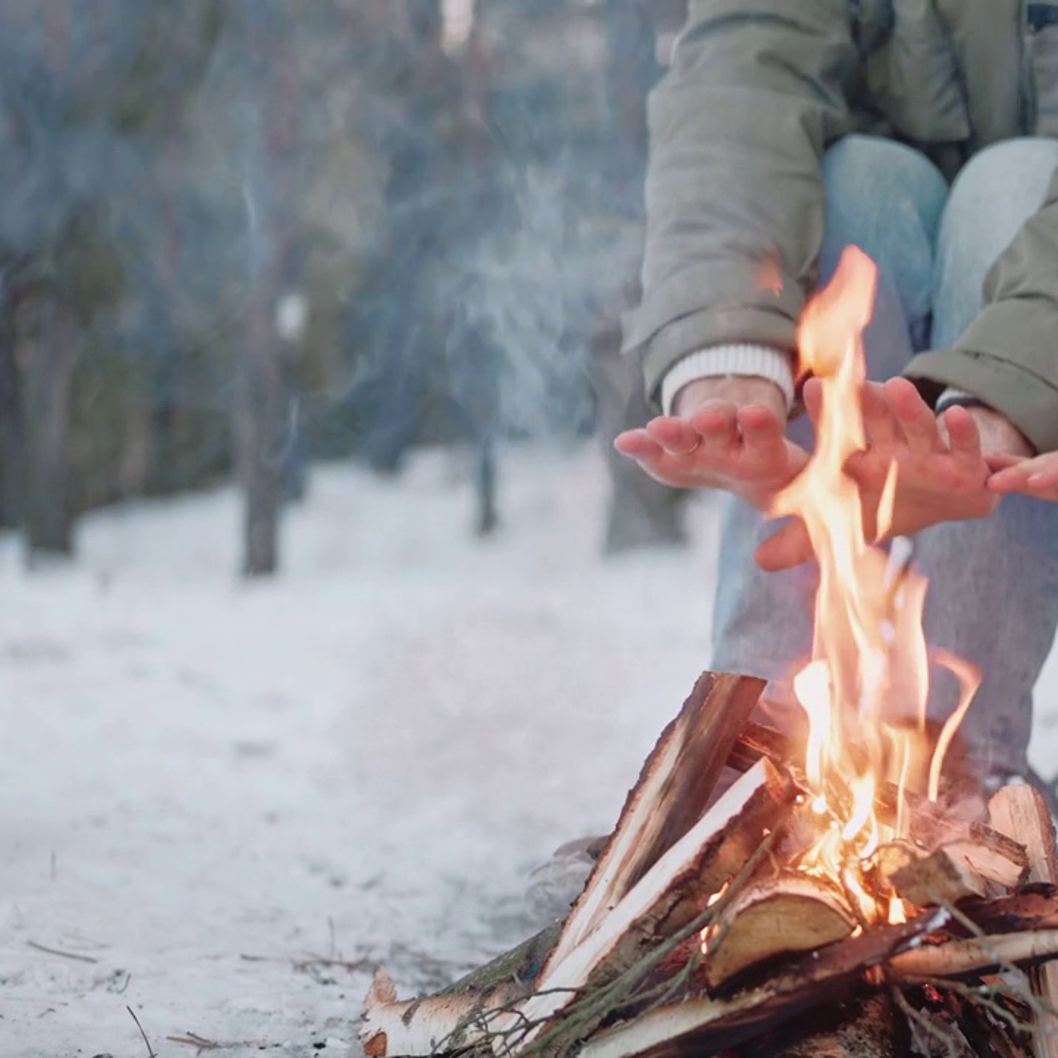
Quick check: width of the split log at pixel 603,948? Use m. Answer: 0.05
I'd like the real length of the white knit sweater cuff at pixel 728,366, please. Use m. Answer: 0.09
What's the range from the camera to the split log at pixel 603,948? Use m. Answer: 1.13
